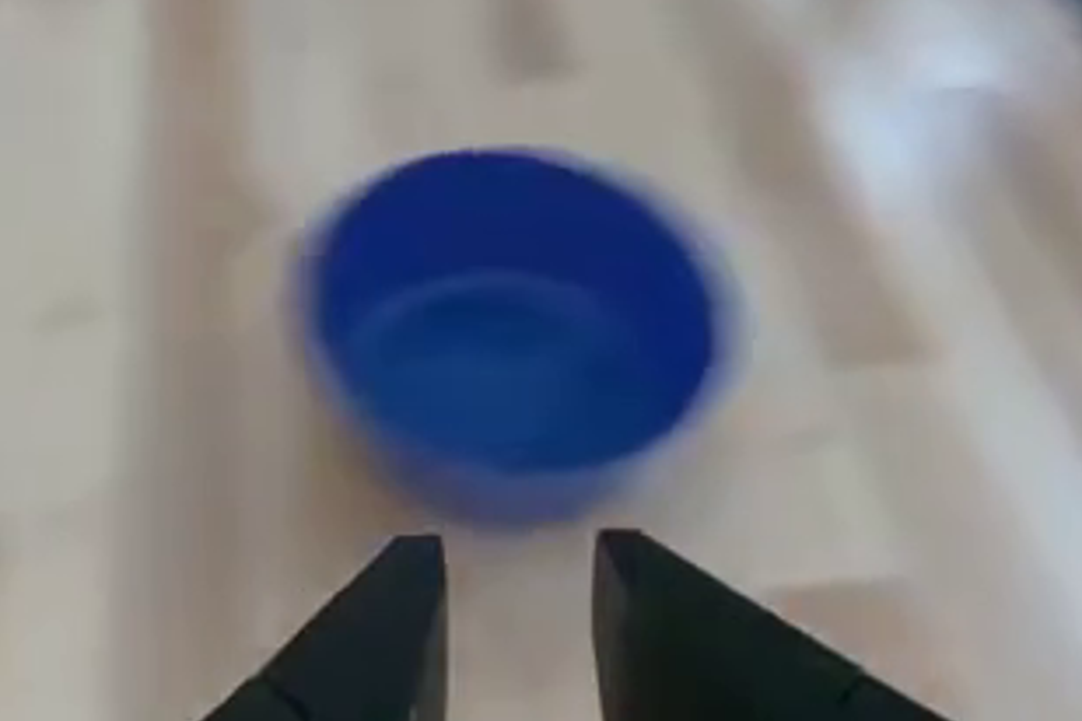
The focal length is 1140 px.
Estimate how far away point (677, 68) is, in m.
0.451
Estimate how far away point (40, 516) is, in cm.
31.6
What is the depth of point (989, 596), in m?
0.310
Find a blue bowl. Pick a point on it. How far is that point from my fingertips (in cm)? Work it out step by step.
Where the fingertips would meet: pixel (530, 591), depth ≈ 11.0 cm
Blue bowl: pixel (505, 292), depth ≈ 36.7 cm
Forward = object depth − fingertip depth = 36.7 − 11.0 = 25.7 cm
Right of the fingertips ≈ 1.6 cm
Down from the fingertips ≈ -5.2 cm
Total distance = √(forward² + right² + down²) = √(25.7² + 1.6² + (-5.2)²) = 26.3 cm
